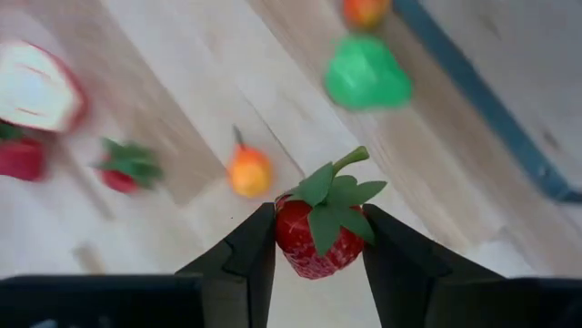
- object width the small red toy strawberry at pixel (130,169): 4 cm
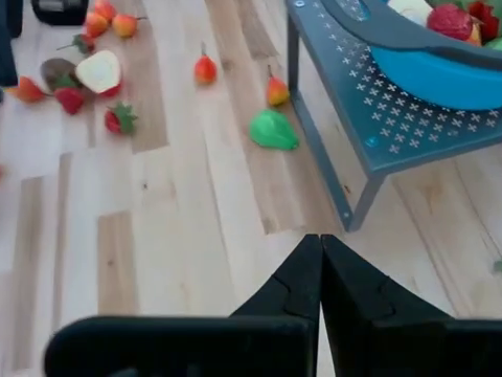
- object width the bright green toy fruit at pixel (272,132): 5 cm
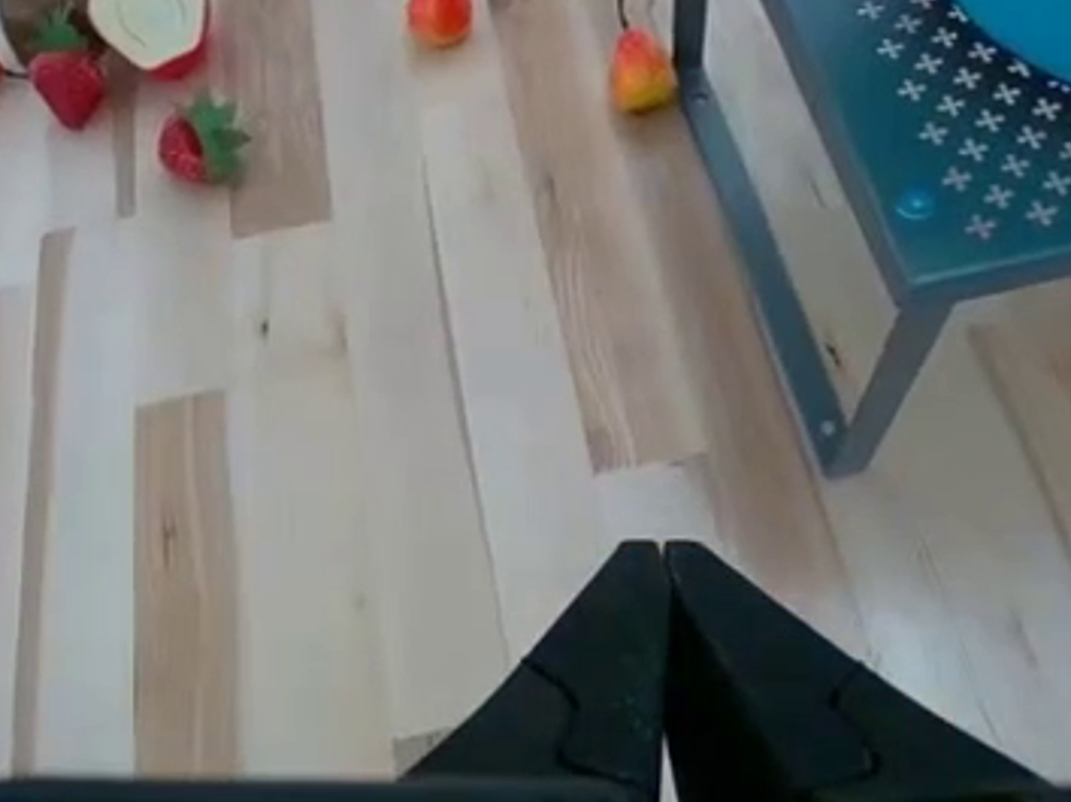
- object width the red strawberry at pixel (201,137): 3 cm
